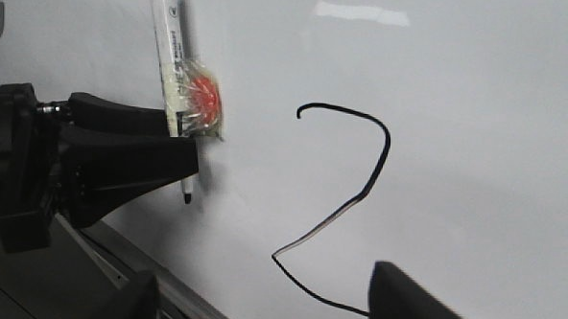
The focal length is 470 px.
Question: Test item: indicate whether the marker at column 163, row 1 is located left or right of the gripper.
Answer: left

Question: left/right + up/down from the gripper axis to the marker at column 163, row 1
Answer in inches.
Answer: left: 2.3 in; up: 2.7 in

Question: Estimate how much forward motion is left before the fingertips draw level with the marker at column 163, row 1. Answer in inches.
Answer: 7.8 in

